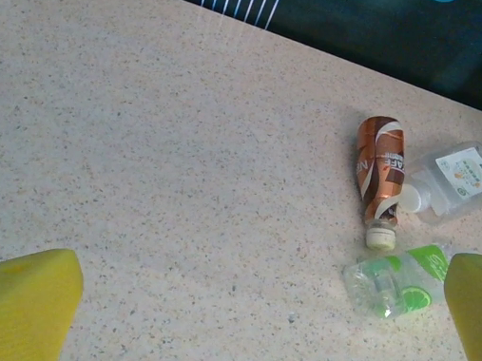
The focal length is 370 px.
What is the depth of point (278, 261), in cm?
39.0
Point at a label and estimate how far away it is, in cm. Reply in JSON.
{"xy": [465, 169], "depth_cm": 48.8}
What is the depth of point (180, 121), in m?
0.45
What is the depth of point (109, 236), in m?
0.35
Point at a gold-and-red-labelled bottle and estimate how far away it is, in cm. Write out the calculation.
Position in the image: (381, 174)
Edges: (380, 116), (380, 249)
Size in the image = 249 - 116 = 133 px
True size ≈ 16.5 cm
Depth = focal length × true size / size in the image = 370 × 16.5 / 133 = 45.9 cm
